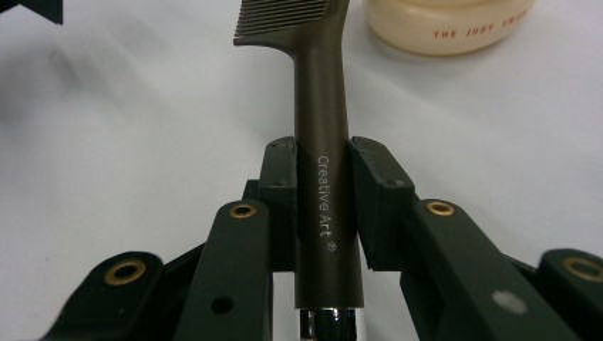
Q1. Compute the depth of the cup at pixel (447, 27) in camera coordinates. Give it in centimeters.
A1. 17.3

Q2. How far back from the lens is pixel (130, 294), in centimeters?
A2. 5.2

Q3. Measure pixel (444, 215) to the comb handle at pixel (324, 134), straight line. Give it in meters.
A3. 0.039

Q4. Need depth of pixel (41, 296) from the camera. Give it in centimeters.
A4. 15.4

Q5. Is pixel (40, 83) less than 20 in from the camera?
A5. Yes

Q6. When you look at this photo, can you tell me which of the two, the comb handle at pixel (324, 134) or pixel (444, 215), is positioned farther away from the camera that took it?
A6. comb handle at pixel (324, 134)

